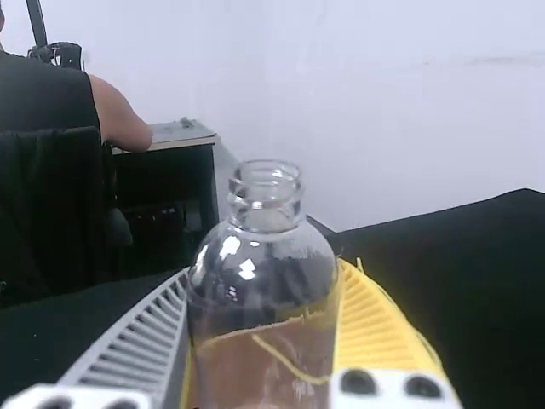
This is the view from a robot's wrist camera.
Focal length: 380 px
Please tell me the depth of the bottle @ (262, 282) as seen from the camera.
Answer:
around 4.1 inches
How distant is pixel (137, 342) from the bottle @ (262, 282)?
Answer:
around 1.3 inches
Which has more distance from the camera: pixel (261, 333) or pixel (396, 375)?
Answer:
pixel (261, 333)
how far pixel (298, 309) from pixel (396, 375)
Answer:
around 1.3 inches
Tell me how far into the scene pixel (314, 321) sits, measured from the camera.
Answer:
around 4.2 inches
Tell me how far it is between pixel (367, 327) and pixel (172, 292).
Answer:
around 2.1 inches
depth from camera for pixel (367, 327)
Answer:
around 3.9 inches
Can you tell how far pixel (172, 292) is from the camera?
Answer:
around 4.3 inches
